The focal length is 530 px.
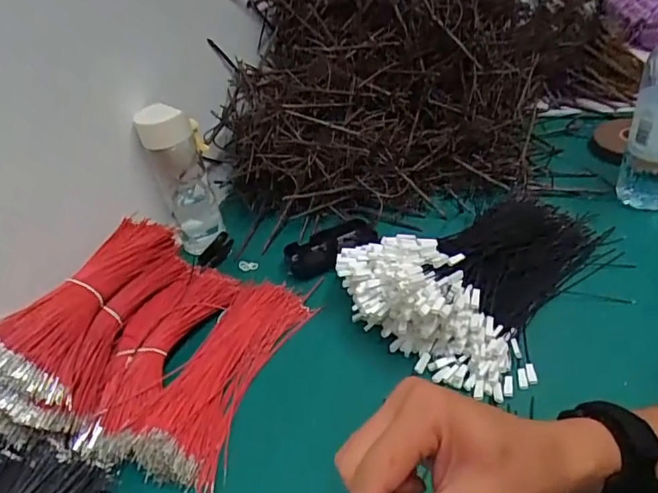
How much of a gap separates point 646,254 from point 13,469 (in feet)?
2.10

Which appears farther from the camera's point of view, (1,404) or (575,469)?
(1,404)

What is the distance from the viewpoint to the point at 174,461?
433 millimetres

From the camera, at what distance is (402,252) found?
49.2 cm

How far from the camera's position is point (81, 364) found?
0.50 meters

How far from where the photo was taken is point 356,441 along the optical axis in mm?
267

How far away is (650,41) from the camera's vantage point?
1022 mm

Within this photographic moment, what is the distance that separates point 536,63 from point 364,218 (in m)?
0.38

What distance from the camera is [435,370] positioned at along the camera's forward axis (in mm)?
490

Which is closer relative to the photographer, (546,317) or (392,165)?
(546,317)

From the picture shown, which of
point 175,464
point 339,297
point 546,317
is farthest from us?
point 339,297

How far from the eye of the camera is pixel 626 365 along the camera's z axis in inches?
20.62

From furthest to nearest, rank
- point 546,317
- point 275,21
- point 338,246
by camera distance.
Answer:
point 275,21
point 338,246
point 546,317

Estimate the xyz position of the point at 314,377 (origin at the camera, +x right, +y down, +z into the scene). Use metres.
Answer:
(-0.014, 0.128, 0.521)

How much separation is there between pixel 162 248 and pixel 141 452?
234mm

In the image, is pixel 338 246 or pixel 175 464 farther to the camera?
pixel 338 246

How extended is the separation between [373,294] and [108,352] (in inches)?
10.65

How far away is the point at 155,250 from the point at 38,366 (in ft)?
0.58

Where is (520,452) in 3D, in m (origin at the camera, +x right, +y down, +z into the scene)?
(0.091, 0.098, 0.253)

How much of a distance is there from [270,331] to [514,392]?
0.819ft

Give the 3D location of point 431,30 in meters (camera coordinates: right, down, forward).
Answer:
(0.135, -0.284, 0.700)

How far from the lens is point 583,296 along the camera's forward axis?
541mm

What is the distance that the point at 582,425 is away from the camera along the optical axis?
0.949 ft
